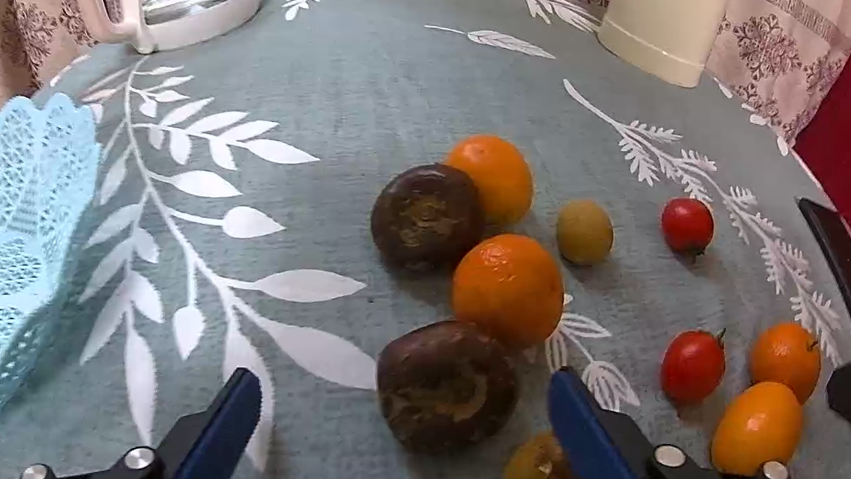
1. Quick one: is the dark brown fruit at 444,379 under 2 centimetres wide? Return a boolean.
False
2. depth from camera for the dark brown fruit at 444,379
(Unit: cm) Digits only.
11.0
